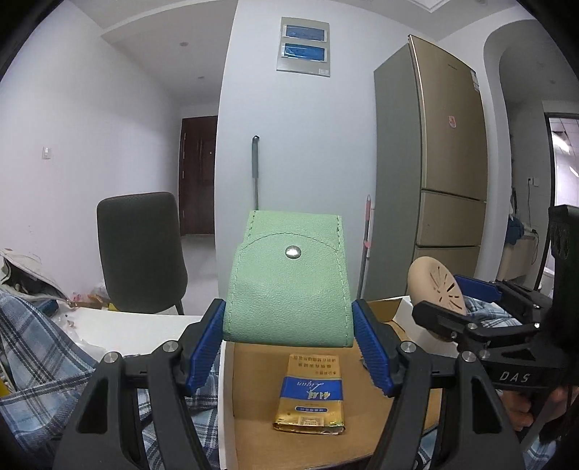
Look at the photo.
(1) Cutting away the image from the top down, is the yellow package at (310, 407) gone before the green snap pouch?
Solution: no
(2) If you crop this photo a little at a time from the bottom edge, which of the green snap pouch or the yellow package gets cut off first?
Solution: the yellow package
